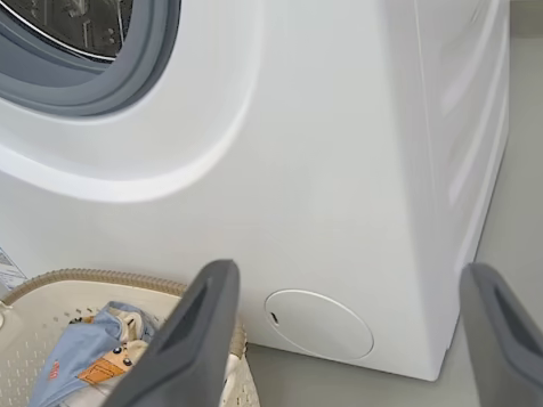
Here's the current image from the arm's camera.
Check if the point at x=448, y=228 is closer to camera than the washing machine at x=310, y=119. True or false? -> false
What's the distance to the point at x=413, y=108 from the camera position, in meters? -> 0.339 meters, roughly.
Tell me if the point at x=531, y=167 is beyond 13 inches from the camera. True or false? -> true
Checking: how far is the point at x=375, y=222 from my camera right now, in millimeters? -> That's 383 millimeters.
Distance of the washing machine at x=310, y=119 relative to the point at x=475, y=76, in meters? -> Close to 0.233 meters.
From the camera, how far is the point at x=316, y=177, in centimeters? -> Around 37.9 centimeters.
